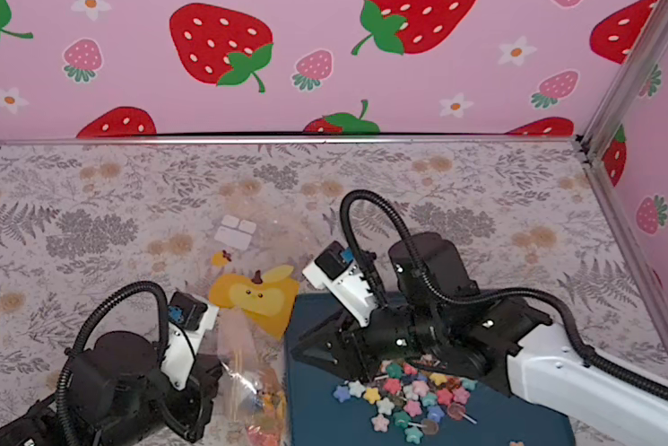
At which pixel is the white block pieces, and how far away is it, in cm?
(232, 231), 106.9 cm
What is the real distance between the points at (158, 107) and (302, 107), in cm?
27.4
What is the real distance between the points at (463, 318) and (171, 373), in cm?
29.7
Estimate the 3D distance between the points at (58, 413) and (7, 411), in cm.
38.0
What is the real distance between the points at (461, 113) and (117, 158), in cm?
66.0
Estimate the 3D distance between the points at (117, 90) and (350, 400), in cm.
68.5
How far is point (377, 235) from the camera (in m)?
1.11
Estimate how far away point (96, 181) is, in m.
1.19
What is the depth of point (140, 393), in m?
0.59
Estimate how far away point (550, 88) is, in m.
1.20
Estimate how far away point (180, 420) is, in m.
0.68
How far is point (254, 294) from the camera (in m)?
1.00
